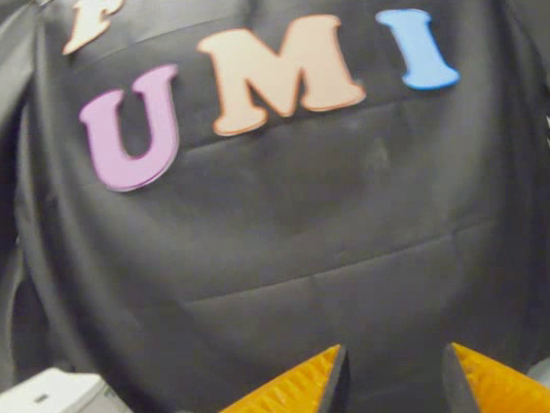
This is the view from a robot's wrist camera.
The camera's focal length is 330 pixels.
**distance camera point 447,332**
approximately 712 mm

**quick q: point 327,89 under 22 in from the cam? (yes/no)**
no

